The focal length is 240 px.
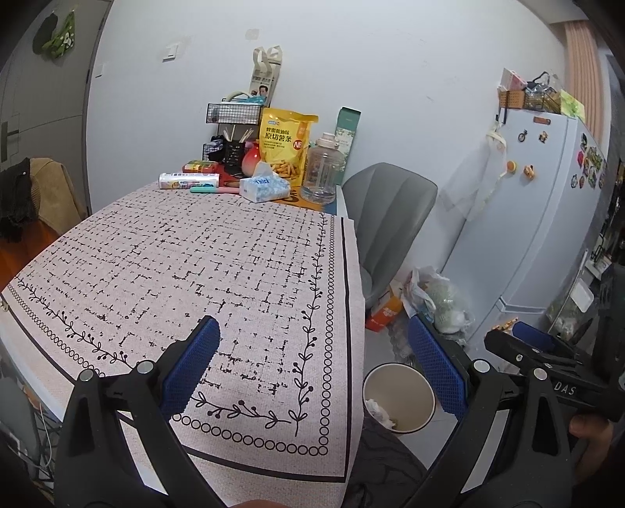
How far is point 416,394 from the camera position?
24.51 inches

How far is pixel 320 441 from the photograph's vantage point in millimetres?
188

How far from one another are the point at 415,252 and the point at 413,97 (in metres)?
0.838

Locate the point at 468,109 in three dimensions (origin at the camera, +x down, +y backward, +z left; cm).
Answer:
(-70.5, -85.6, -77.9)

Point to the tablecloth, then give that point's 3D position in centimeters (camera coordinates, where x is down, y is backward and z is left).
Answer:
(219, 266), at (2.8, -39.9, 16.3)

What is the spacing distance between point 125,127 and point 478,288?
7.264ft

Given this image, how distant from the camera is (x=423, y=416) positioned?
0.546 m

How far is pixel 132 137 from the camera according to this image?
1.061m

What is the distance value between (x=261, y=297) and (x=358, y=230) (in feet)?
2.684

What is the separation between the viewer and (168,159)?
113.5 cm

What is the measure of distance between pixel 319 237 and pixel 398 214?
1.557 feet

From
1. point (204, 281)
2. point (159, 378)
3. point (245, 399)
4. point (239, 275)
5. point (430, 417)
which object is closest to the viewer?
point (159, 378)

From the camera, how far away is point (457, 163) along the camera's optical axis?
3.320 feet

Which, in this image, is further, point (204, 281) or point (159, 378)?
point (204, 281)

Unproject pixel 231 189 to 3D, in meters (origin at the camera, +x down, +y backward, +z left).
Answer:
(-0.189, -0.704, 0.252)

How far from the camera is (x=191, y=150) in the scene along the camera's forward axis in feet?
3.641

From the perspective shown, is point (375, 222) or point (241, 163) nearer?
point (241, 163)

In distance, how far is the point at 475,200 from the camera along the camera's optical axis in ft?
3.315
